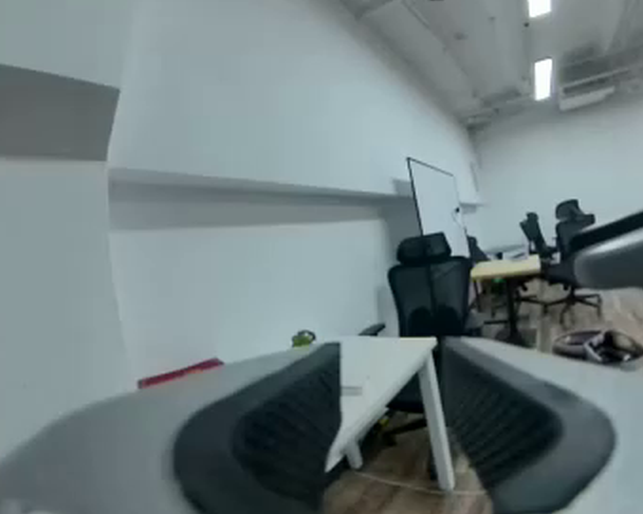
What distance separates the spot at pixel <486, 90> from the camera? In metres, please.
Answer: 3.14 m
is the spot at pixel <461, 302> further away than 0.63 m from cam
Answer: yes
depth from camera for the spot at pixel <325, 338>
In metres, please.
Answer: 1.44 m
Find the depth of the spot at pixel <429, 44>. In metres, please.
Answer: 2.18 m
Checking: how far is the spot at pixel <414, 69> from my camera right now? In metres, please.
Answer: 2.57 m
